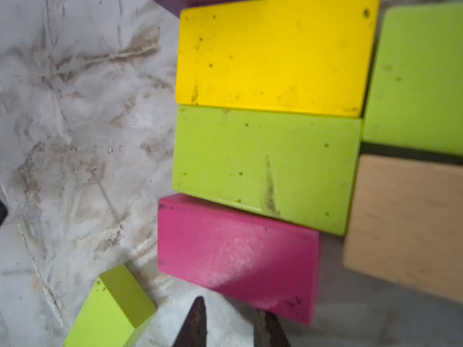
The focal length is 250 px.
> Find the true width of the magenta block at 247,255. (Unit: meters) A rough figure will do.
0.03m
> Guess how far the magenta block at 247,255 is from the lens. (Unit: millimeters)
79mm
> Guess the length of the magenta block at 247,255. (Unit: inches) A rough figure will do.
2in
